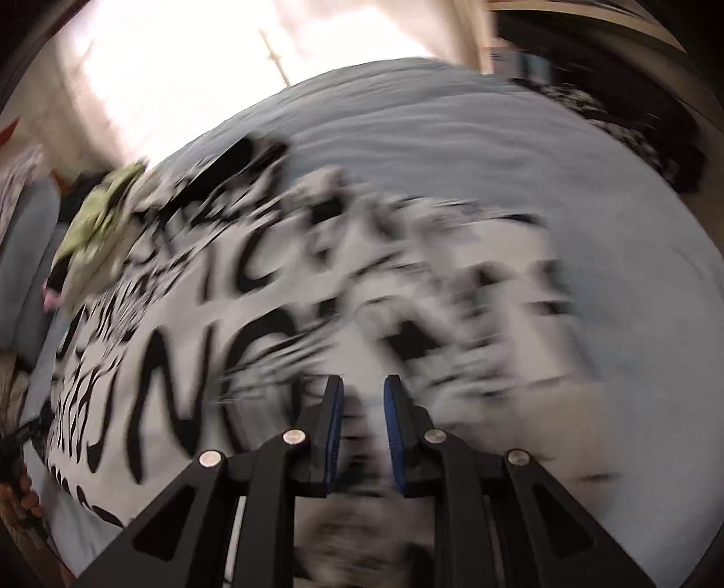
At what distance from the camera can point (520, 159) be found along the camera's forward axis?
214 millimetres

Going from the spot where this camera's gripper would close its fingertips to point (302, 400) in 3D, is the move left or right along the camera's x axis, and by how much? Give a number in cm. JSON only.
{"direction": "left", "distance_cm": 3.2}

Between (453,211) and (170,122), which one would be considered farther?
(170,122)

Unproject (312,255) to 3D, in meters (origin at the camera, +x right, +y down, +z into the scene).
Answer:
(-0.035, -0.039, 0.188)

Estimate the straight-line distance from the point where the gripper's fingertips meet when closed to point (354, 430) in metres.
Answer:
0.02

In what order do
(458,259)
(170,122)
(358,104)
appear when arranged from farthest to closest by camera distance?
(170,122) > (358,104) > (458,259)

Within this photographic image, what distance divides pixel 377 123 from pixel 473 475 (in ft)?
1.38

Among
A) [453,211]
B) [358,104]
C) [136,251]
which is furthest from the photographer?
[358,104]

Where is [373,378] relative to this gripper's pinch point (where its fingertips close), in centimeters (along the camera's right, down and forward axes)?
(0.4, -0.5, 0.1)

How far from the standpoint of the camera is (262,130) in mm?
470

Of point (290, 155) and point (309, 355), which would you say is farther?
point (290, 155)

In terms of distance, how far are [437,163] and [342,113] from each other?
0.29 m

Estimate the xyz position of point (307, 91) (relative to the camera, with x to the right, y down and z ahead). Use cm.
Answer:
(-16.8, -66.0, 62.7)

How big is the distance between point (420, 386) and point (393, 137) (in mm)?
308

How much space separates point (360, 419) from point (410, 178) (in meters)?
0.21

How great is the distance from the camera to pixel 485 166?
0.22 m

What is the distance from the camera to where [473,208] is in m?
0.18

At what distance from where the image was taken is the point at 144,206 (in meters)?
0.32

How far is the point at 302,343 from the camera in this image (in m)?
0.15

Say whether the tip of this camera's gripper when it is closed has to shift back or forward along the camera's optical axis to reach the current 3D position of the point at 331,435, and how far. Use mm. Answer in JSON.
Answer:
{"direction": "back", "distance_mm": 48}

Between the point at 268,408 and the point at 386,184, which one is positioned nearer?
the point at 268,408

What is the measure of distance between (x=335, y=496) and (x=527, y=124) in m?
0.43

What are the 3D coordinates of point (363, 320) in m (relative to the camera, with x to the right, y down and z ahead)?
(0.000, 0.005, 0.150)

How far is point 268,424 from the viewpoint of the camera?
5.08 inches

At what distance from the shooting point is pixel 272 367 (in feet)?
0.49

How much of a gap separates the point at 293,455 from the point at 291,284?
5.01 inches

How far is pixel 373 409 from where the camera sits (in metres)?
0.12
